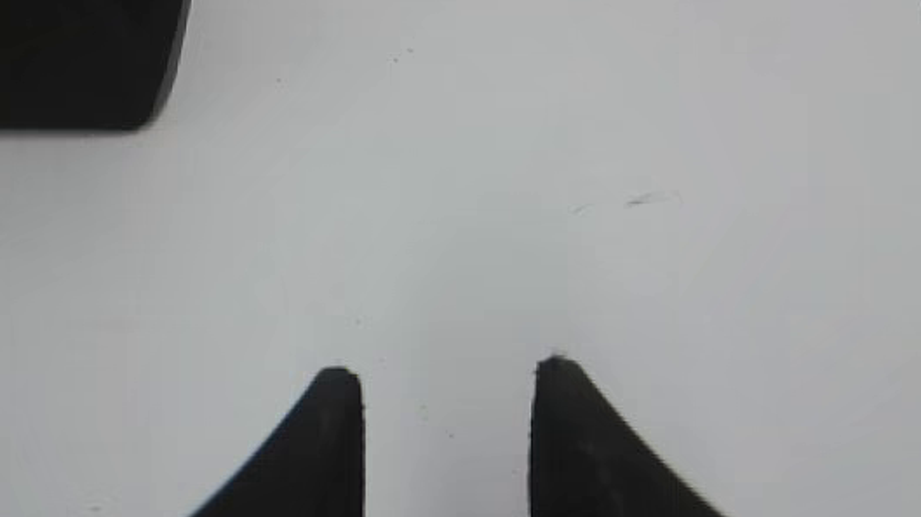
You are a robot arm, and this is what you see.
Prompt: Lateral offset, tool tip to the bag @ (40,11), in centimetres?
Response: 17.2 centimetres to the left

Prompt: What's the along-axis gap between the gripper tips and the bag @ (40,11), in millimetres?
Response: 287 millimetres

